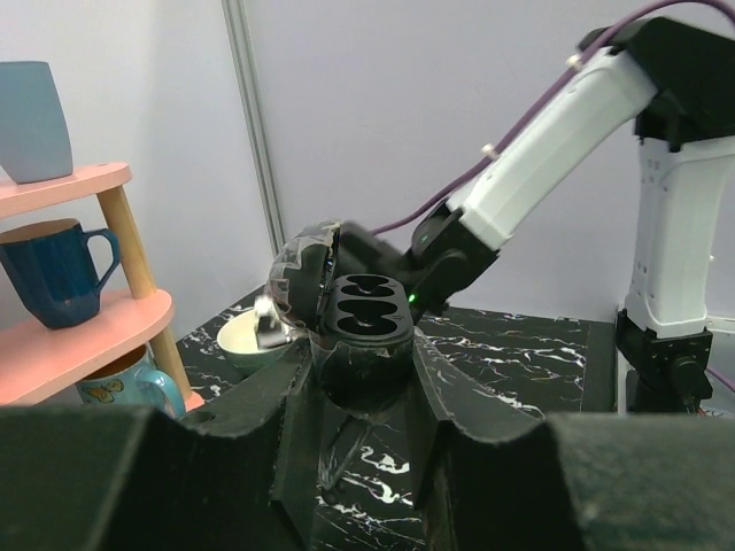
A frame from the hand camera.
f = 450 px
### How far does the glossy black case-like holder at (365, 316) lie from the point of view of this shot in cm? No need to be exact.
Around 13 centimetres.

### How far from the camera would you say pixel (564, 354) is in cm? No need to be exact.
Around 69 centimetres.

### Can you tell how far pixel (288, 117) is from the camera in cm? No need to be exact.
Around 94 centimetres.

